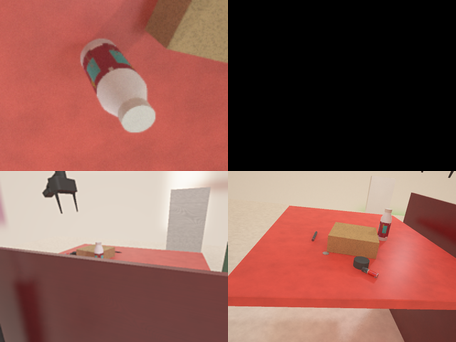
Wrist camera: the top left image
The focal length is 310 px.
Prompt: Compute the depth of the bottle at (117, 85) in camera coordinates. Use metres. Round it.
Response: 0.31 m

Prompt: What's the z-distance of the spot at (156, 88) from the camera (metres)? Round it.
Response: 0.46 m

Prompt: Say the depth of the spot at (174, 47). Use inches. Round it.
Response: 14 in

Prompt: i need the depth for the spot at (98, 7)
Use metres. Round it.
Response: 0.37 m

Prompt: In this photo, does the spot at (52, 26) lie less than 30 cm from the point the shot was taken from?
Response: no

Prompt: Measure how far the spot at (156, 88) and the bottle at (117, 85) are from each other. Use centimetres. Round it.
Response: 16 cm

